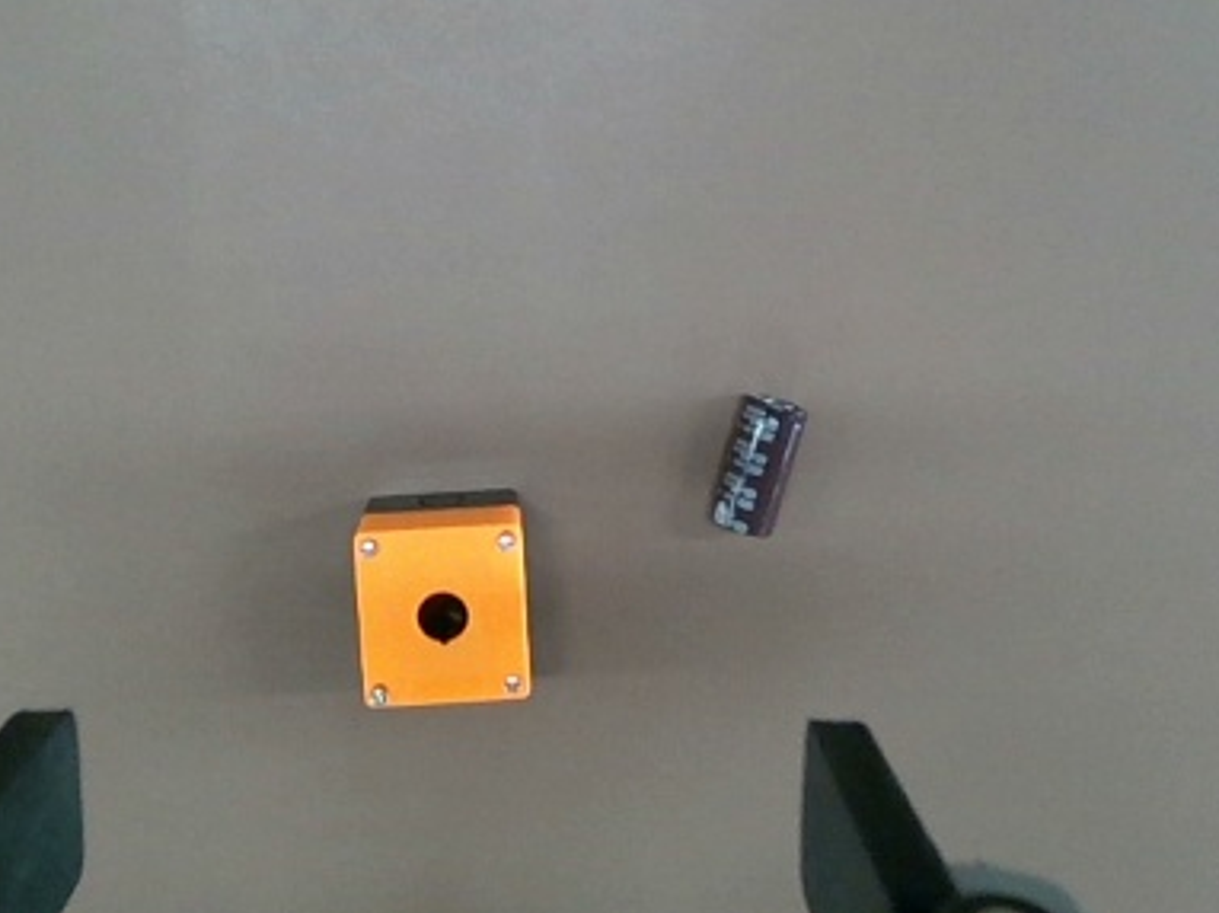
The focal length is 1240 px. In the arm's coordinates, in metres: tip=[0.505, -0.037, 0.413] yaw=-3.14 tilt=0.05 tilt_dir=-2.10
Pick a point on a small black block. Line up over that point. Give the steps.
Small black block: at (757, 458)
Where the gripper would land: (479, 368)
Offset right in the picture ≈ 0.127 m
Offset up in the picture ≈ -0.040 m
Picture right, in the arm's axes = (cos(yaw), sin(yaw)) = (cos(-3.14), sin(-3.14)) = (-1.000, -0.002)
Picture up, in the arm's axes = (-sin(yaw), cos(yaw)) = (0.002, -1.000)
Move = offset right * picture right + offset up * picture up = 0.127 * (-1.000, -0.002) + (-0.040) * (0.002, -1.000) = (-0.127, 0.040) m
New position = tip + move = (0.505, -0.037) + (-0.127, 0.040) = (0.378, 0.003) m
Length of the move = sqrt((-0.127)^2 + 0.040^2) = 0.133 m
Lined up already (within 0.02 m)? 0.133 >= 0.02, so no
